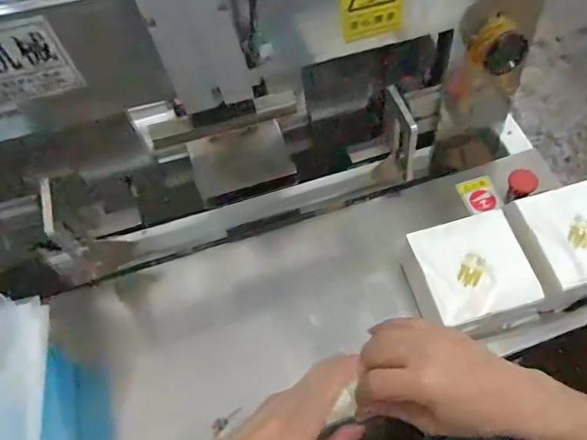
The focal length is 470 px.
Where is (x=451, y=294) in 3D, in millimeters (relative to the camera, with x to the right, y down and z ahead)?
(164, 77, 458)

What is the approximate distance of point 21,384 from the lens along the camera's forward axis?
18.57 inches

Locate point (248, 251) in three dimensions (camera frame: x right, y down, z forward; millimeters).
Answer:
(-61, 50, 719)

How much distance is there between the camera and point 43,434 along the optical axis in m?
0.45

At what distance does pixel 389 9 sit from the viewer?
1.499ft

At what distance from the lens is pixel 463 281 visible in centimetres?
46.2

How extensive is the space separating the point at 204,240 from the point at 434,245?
0.34 meters

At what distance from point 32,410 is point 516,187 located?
0.58m

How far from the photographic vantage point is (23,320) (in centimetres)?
47.4

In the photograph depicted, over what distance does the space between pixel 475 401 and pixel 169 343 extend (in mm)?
446

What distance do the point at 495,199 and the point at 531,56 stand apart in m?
1.38

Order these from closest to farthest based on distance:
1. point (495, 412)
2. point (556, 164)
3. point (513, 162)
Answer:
1. point (495, 412)
2. point (513, 162)
3. point (556, 164)

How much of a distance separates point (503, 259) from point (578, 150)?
1.34m

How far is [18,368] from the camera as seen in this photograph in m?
0.47

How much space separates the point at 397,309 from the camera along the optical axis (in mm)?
709

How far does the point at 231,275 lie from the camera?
2.311 feet

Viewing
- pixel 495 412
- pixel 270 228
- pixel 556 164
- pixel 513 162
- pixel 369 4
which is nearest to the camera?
pixel 495 412

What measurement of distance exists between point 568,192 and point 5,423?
616 millimetres

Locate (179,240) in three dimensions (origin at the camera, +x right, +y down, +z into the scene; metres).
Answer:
(-0.149, 0.033, 0.686)

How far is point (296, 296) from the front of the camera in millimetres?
716

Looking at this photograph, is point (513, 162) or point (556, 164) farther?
point (556, 164)

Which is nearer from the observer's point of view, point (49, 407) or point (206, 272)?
point (49, 407)

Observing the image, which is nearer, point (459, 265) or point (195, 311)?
point (459, 265)
